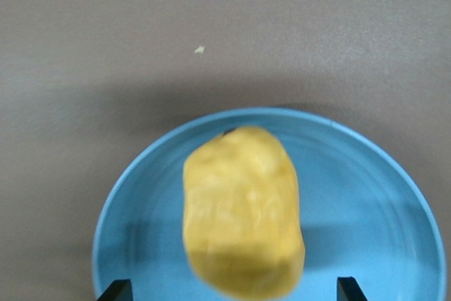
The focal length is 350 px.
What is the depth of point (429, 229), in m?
0.19
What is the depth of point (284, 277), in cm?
17.6
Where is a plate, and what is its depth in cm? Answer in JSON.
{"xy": [370, 229], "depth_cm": 20.4}
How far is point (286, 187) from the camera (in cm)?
17.3
